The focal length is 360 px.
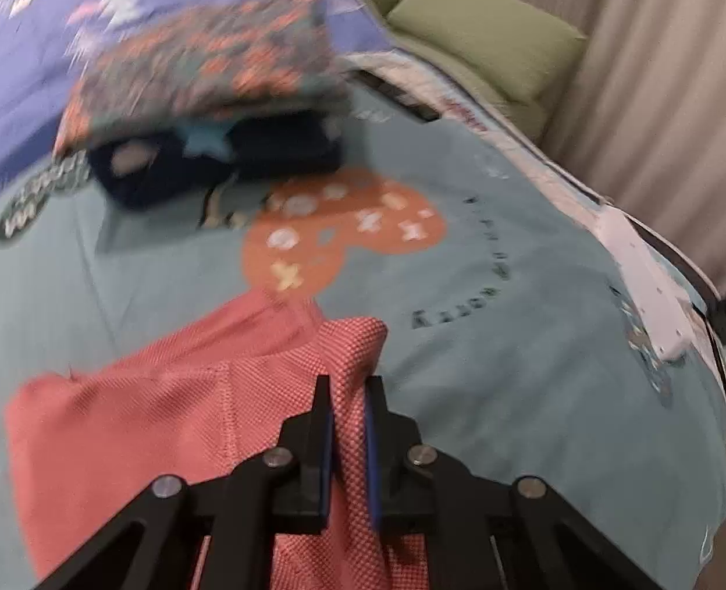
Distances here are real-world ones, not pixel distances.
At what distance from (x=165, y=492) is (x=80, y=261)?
0.22m

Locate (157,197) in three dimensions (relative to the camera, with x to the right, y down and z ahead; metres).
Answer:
(-0.152, -0.073, 0.228)

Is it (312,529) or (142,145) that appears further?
(142,145)

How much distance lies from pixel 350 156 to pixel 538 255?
184 mm

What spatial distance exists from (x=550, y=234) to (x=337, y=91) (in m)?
0.25

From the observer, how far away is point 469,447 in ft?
0.55

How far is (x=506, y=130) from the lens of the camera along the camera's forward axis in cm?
58.8

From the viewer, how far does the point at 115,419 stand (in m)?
0.12

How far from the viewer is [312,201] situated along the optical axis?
0.812 feet

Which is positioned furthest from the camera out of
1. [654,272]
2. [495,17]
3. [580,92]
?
[580,92]

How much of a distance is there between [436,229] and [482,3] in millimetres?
906

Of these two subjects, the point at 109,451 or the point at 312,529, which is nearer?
the point at 312,529

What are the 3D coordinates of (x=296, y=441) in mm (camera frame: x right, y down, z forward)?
(-16, 37, 83)

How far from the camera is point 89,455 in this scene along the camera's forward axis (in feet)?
0.36

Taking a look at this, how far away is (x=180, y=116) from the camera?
0.598 ft

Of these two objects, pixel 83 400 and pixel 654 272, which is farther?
pixel 654 272

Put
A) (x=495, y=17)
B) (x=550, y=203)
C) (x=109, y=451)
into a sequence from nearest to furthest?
(x=109, y=451) < (x=550, y=203) < (x=495, y=17)

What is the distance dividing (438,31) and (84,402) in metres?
1.07

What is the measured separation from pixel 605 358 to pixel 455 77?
68.8cm

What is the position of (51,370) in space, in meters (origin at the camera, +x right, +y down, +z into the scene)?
(-0.189, 0.046, 0.152)

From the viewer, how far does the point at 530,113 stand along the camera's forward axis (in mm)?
771

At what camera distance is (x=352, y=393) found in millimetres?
111

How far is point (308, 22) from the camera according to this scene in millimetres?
205
